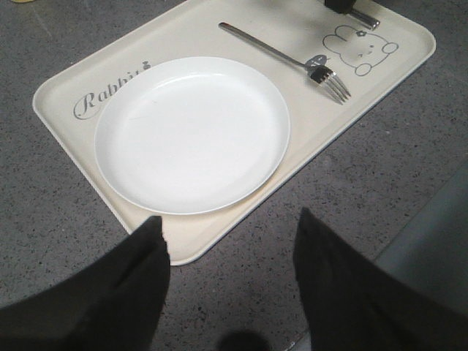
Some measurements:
Query: Tell me if the plate would slide into a 8 centimetres opening without touching the sides.
A) Yes
B) No
Result: B) No
Query: how far between the fork at [327, 80] and the tray at [373, 61]
A) 12.6 centimetres
B) 6.8 centimetres
Result: B) 6.8 centimetres
